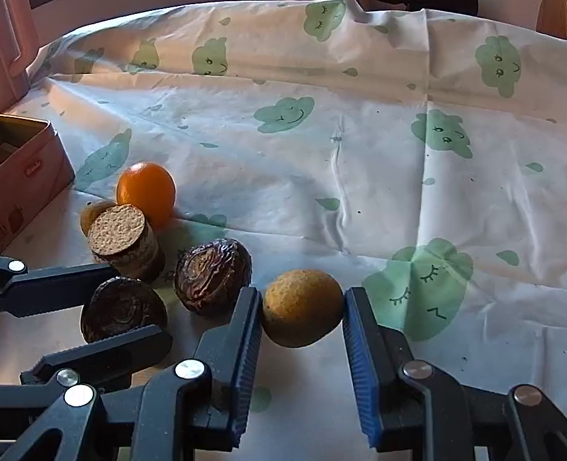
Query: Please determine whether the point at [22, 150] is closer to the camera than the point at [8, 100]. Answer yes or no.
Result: yes
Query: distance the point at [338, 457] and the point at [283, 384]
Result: around 3.6 cm
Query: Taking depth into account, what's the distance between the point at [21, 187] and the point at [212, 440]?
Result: around 22.7 cm
